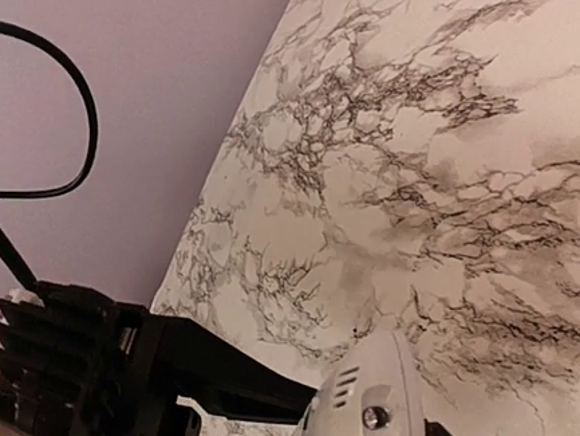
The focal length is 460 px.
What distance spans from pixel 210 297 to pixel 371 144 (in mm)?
282

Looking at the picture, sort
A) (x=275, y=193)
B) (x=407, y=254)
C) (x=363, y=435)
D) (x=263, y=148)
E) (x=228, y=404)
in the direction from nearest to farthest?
(x=363, y=435) < (x=228, y=404) < (x=407, y=254) < (x=275, y=193) < (x=263, y=148)

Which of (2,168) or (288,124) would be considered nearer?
(288,124)

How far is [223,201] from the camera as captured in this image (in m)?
0.642

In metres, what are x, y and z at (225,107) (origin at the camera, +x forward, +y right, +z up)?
(0.810, -0.115, 0.198)

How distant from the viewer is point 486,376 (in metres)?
0.218

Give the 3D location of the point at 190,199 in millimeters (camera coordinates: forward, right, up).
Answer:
(808, -176, 33)

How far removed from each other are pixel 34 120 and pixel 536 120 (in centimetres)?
71.4

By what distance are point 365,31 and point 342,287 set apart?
29.0 cm

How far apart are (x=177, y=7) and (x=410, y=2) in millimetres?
482

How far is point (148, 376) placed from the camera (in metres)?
0.150

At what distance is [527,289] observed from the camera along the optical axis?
21.9 cm

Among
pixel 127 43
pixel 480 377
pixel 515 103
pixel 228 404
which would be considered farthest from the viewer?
pixel 127 43

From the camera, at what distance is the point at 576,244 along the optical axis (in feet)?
0.661

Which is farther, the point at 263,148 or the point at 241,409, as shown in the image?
the point at 263,148

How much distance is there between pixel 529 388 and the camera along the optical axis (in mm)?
195

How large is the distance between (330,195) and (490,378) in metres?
0.236

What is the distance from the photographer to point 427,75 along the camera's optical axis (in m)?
0.355

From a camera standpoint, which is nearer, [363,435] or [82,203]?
[363,435]

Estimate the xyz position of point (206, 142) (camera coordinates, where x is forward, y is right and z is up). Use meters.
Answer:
(0.805, -0.147, 0.133)

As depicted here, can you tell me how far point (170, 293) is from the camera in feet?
2.254

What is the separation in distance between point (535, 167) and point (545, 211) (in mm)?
30

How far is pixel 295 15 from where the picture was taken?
695mm
